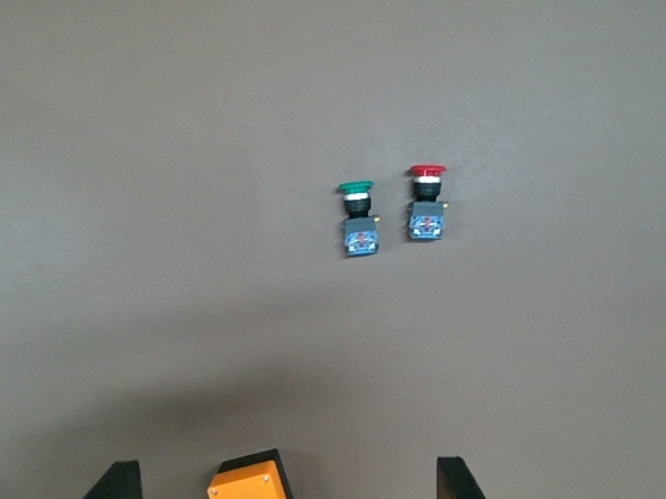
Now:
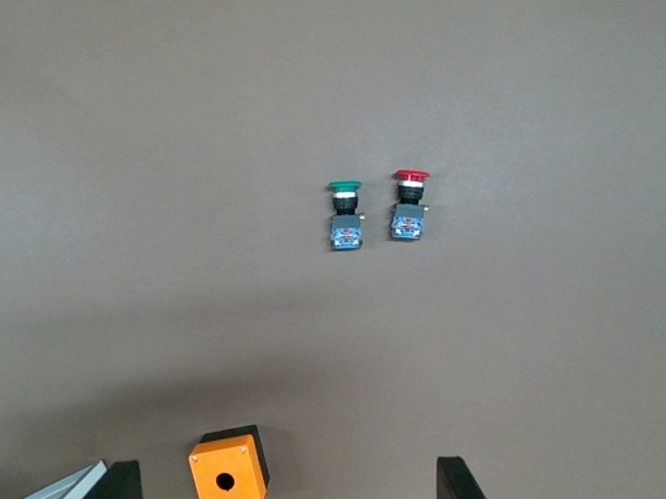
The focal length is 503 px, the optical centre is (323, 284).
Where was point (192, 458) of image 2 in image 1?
[211, 490]
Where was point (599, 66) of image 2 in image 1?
[621, 39]
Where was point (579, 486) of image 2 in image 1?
[631, 494]
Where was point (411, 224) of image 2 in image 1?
[430, 223]
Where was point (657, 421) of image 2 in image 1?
out of view
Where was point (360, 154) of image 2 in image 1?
[370, 152]
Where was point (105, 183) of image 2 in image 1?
[100, 202]
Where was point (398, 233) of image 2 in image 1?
[417, 234]
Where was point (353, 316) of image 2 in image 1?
[373, 326]
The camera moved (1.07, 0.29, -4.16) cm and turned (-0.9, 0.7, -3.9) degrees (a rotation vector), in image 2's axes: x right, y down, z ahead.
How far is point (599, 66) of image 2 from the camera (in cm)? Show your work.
Match in image 1: (621, 39)
Lens distortion: small
With the camera's turn undone = (621, 39) rotated by (0.9, -0.7, 3.9) degrees = (631, 52)
Shift in x = 631 - 599 = 32 px
Pixels from centre = 631 - 323 = 308 px
Depth = (focal length · move right - pixels from centre · move ahead) / shift = (503 · 1.07 - 308 · (-4.16)) / 32 = (538.21 - (-1281.28)) / 32 = 1819.49 / 32 = 56.9 cm
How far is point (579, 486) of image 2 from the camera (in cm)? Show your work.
Match in image 1: (631, 494)
Lens distortion: small
With the camera's turn undone = (631, 494) rotated by (0.9, -0.7, 3.9) degrees = (606, 503)
Shift in x = 606 - 579 = 27 px
Pixels from centre = 606 - 323 = 283 px
Depth = (focal length · move right - pixels from centre · move ahead) / shift = (503 · 1.07 - 283 · (-4.16)) / 27 = (538.21 - (-1177.28)) / 27 = 1715.49 / 27 = 63.5 cm
